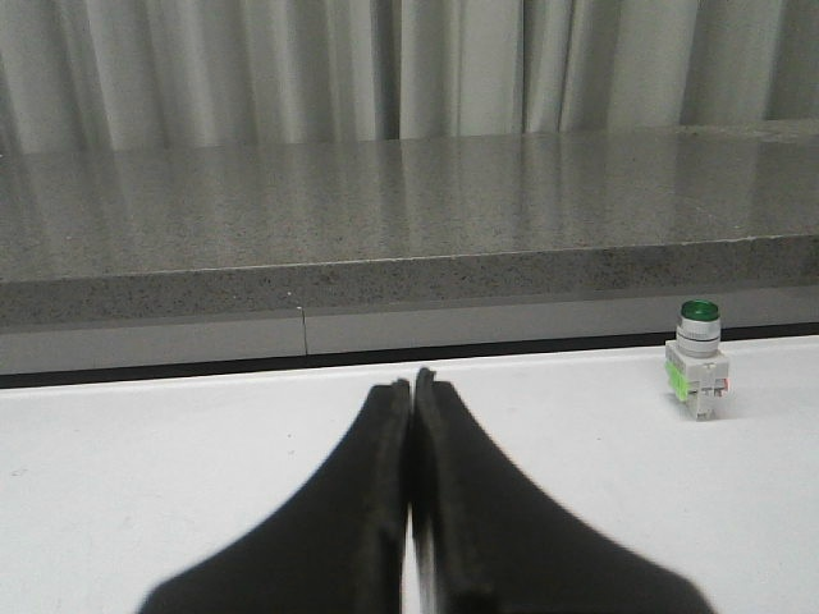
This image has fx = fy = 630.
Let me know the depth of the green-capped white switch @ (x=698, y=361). 43.2 cm
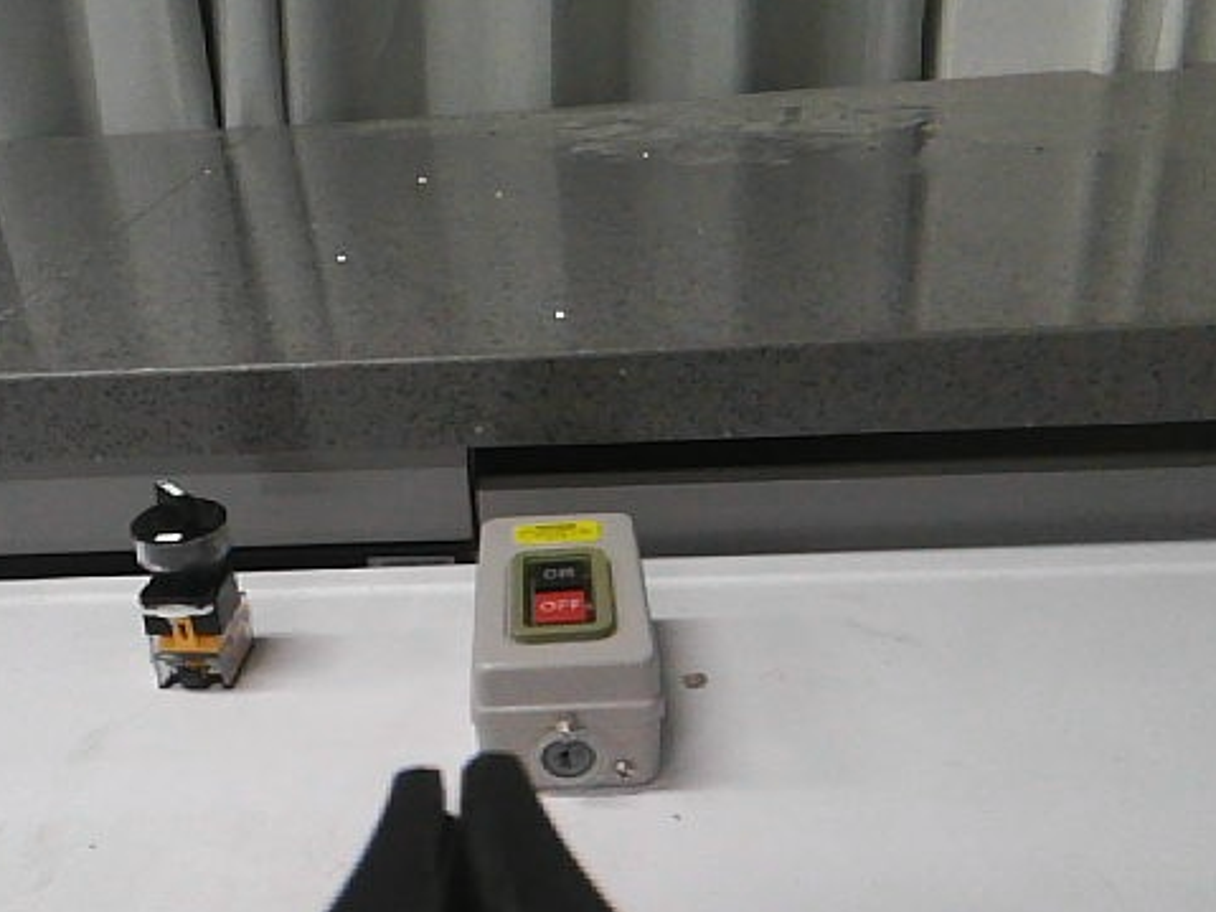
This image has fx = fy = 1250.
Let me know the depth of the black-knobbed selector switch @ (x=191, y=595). 44.7 cm
